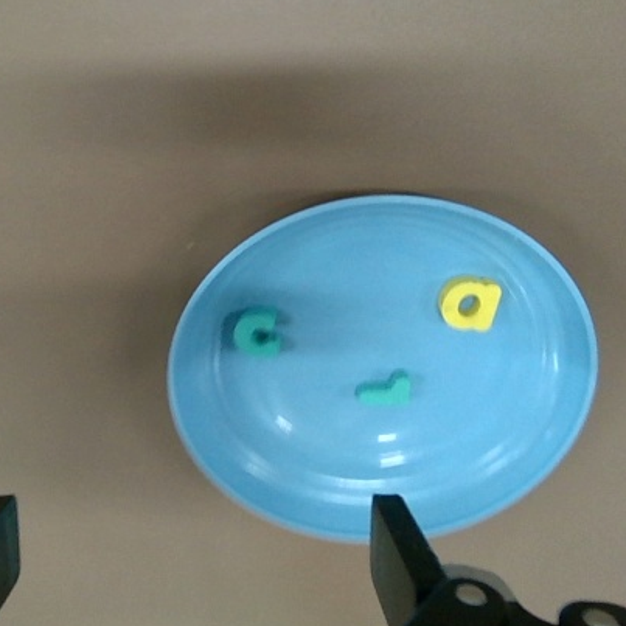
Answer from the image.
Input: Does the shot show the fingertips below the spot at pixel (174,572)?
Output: no
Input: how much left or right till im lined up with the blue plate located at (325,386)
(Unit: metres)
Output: right 0.057
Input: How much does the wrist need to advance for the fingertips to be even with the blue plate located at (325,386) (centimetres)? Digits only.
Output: 14.5
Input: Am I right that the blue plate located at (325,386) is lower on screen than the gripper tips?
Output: no
